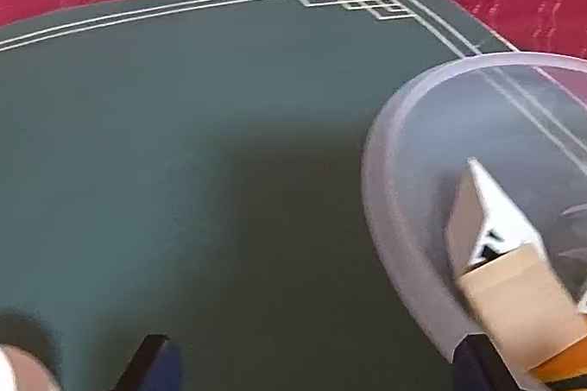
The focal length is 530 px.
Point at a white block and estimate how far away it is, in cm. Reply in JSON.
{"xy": [487, 225], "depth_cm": 16.6}
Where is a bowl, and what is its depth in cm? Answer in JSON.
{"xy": [583, 144], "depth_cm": 26.3}
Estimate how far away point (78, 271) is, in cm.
18.7
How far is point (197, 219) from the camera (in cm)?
21.1
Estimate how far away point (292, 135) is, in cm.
25.3
